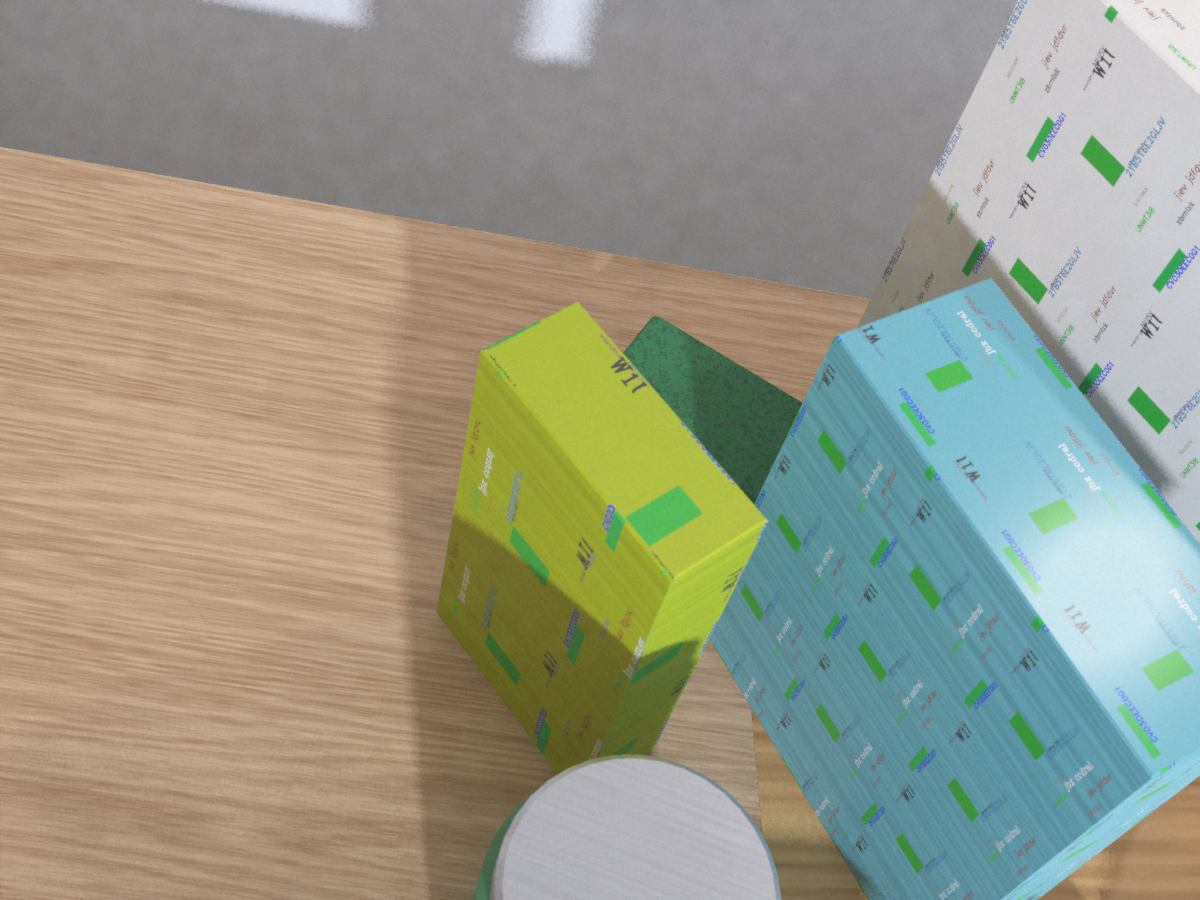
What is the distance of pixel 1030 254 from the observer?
1.806ft

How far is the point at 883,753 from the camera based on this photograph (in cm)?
55.4

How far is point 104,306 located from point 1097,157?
0.419 meters

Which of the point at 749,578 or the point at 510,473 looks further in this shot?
the point at 749,578

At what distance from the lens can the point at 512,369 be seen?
487 millimetres

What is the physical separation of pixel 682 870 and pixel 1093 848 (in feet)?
0.566

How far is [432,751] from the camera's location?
1.998 feet

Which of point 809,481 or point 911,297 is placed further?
point 911,297

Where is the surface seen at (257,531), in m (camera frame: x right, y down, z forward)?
(-0.139, 0.033, 0.647)

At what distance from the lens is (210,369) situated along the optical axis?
0.685 metres

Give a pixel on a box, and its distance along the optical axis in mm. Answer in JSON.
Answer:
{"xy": [966, 611], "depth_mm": 478}

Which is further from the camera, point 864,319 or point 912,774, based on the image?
point 864,319

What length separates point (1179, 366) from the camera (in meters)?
0.515

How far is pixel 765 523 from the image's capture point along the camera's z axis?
1.555 ft

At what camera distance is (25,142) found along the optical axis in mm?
1102

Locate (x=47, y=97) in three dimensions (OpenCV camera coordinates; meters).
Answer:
(-0.369, -0.235, 1.063)

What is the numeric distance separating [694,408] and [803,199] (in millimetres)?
447

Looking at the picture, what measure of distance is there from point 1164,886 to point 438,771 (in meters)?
0.289
